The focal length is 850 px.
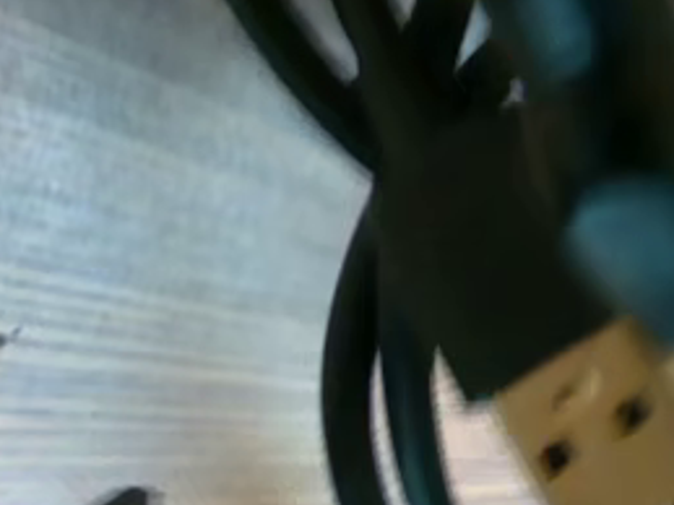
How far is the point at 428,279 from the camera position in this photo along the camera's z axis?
75 mm

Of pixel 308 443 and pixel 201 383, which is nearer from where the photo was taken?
pixel 201 383

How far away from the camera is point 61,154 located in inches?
5.24

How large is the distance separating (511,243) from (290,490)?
255 mm

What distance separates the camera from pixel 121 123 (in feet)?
0.435

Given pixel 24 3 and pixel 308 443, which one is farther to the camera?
pixel 308 443

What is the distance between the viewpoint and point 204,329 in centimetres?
19.2

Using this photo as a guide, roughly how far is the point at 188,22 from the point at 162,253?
55 mm

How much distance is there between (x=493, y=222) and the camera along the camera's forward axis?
0.073 meters

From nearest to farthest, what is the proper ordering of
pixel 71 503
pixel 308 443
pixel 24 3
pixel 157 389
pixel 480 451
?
pixel 24 3
pixel 157 389
pixel 71 503
pixel 308 443
pixel 480 451

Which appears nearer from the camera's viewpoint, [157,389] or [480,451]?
[157,389]

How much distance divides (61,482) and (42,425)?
36 mm

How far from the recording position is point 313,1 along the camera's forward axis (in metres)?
0.127

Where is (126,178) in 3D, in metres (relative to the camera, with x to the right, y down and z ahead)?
(-0.034, -0.012, 0.143)

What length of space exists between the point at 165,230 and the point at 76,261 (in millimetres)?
16

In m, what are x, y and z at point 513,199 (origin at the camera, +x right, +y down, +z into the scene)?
(0.016, -0.005, 0.073)

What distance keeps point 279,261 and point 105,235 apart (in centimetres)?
4.1

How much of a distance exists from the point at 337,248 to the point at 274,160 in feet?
0.123

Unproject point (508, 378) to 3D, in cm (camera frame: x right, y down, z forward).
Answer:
(1.5, 1.1, 7.2)

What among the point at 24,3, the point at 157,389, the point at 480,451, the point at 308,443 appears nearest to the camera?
the point at 24,3

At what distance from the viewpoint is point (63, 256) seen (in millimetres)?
153

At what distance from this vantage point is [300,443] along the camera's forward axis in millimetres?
276

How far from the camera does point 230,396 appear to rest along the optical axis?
226 mm
